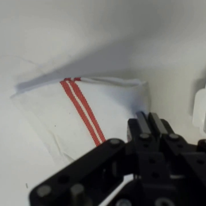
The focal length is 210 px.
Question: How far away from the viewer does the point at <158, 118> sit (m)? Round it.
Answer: About 0.16 m.

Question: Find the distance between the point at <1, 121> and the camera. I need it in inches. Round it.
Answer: The point at <1, 121> sits about 11 in away.

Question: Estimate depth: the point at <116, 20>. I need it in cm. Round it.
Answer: Its depth is about 22 cm.

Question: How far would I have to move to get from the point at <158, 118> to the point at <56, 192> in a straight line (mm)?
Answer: Best guess: 98 mm.

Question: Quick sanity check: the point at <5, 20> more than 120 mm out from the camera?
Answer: Yes.

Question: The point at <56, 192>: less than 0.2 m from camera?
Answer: Yes.

